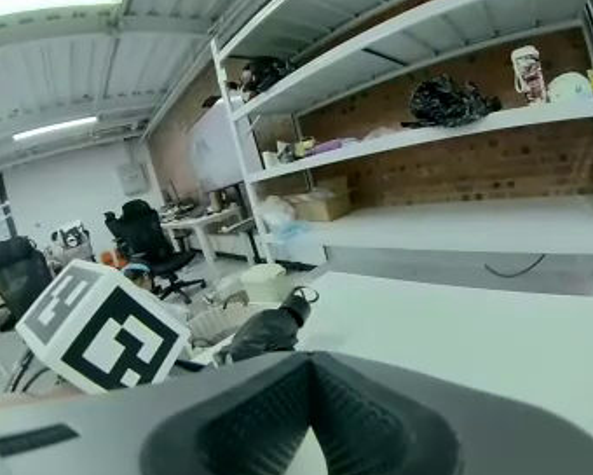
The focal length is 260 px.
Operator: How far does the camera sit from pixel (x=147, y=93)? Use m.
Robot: 3.623 m.
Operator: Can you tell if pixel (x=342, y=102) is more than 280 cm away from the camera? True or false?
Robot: false
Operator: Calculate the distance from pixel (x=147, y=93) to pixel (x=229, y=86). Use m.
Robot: Best guess: 3.249 m.
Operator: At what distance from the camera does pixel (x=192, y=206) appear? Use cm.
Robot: It's roughly 393.5 cm from the lens.
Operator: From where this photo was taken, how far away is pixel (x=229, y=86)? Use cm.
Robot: About 145.3 cm from the camera.
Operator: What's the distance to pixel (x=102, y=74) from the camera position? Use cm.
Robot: Roughly 252.5 cm from the viewpoint.
